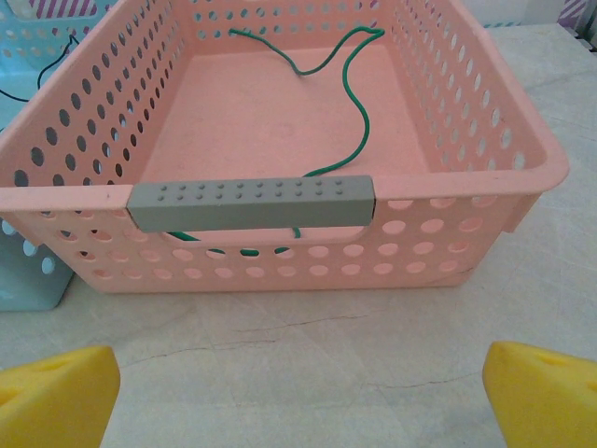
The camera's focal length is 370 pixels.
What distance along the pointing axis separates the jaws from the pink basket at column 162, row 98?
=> about 237 millimeters
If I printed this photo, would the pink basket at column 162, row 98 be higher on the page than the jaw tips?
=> yep
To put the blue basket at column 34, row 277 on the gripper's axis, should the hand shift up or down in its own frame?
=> down
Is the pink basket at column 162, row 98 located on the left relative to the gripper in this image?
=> yep
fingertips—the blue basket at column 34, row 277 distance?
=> about 147 millimeters
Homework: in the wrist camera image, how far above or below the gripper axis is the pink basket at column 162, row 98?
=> 35 millimeters up
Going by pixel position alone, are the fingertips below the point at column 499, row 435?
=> nope
